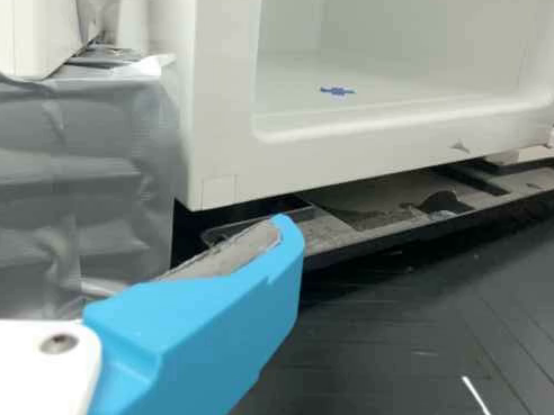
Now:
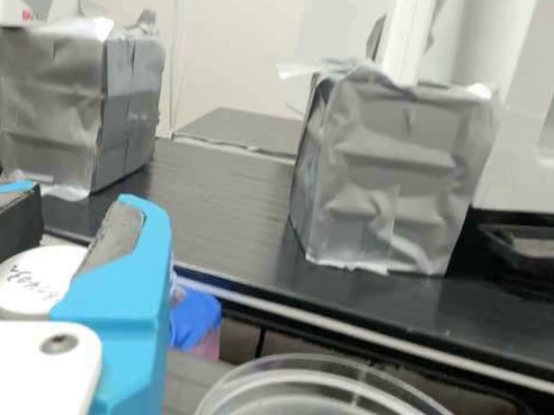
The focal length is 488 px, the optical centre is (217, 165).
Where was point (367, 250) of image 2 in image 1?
[56, 304]
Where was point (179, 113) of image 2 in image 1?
out of view
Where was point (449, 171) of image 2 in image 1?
[136, 181]
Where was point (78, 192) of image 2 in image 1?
out of view
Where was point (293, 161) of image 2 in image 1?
hidden
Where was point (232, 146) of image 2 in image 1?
out of view
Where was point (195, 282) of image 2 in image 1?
out of view
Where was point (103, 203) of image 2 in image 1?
out of view
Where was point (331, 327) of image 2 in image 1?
out of view
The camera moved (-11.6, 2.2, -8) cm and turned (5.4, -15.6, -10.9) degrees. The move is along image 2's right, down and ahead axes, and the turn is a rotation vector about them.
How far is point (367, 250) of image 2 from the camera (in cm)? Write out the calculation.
In image 1: (56, 304)
Lens distortion: small
Without the rotation = (56, 304) rotated by (-5.4, 15.6, 10.9) degrees = (165, 326)
Disparity in x = 165 − 367 = -202 px
Pixels from centre = 165 − 217 = -52 px
Depth = (focal length × move right − pixels from centre × move ahead) ÷ disparity = (488 × (-11.6) − (-52) × (-8)) ÷ (-202) = (-5660.8 − 416) ÷ (-202) = -6076.8 ÷ (-202) = 30.1 cm
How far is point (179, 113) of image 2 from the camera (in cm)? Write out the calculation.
In image 1: out of view, so can't triangulate
Depth by eye ≈ 120.0 cm
